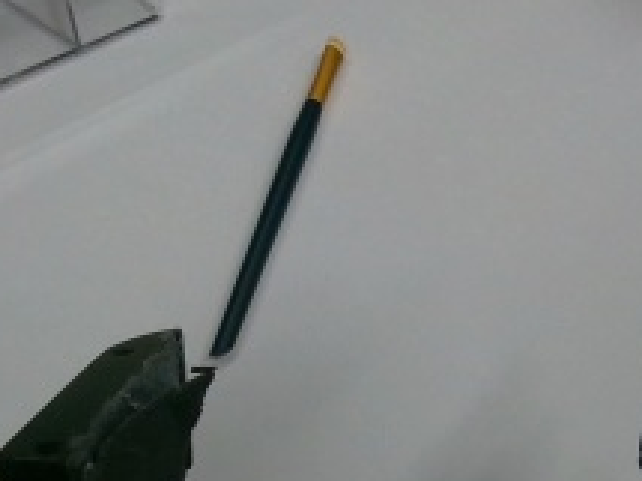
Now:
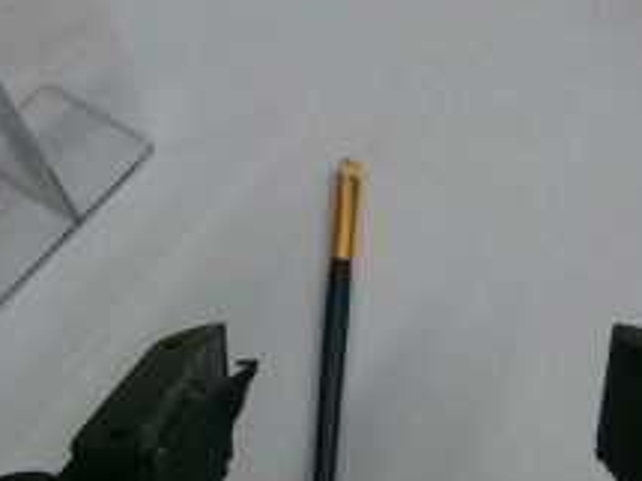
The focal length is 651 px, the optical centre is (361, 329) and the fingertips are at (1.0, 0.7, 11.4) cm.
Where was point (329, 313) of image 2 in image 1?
[293, 134]
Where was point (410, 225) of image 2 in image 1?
[385, 96]
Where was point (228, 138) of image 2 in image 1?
[232, 20]
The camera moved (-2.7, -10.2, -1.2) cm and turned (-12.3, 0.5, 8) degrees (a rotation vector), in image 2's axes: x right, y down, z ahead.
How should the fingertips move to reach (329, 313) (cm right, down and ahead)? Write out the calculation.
Match in image 1: (293, 134)
Lens distortion: small
Corrected for the turn = (293, 134) rotated by (12.3, -0.5, -8) degrees = (241, -18)
Shift in y = -18 - 313 = -331 px
Pixels from centre = -18 - 329 = -347 px
Depth = (focal length * move down - pixels from centre * move ahead) / shift = (651 * (-10.2) - (-347) * (-1.2)) / (-331) = (-6640.2 - 416.4) / (-331) = -7056.6 / (-331) = 21.3 cm
Right of the camera = (x - centre x) * depth / focal length = (329 - 361) * 21.3 / 651 = -1.0 cm
Down from the camera = (y - centre y) * depth / focal length = (313 - 329) * 21.3 / 651 = -0.5 cm
From the fingertips = (right, down, depth) - fingertips = (-1.0, -0.5, 21.3) - (1.0, 0.7, 11.4) = (-2.0, -1.2, 9.9) cm
Would the fingertips close on that exact spot? no
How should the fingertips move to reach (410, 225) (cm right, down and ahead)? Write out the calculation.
Match in image 1: (385, 96)
Lens distortion: small
Corrected for the turn = (385, 96) rotated by (12.3, -0.5, -8) degrees = (335, -78)
Shift in y = -78 - 225 = -303 px
Pixels from centre = -78 - 329 = -407 px
Depth = (focal length * move down - pixels from centre * move ahead) / shift = (651 * (-10.2) - (-407) * (-1.2)) / (-303) = (-6640.2 - 488.4) / (-303) = -7128.6 / (-303) = 23.5 cm
Right of the camera = (x - centre x) * depth / focal length = (410 - 361) * 23.5 / 651 = 1.8 cm
Down from the camera = (y - centre y) * depth / focal length = (225 - 329) * 23.5 / 651 = -3.8 cm
From the fingertips = (right, down, depth) - fingertips = (1.8, -3.8, 23.5) - (1.0, 0.7, 11.4) = (0.8, -4.5, 12.1) cm
Would the fingertips close on that exact spot? no
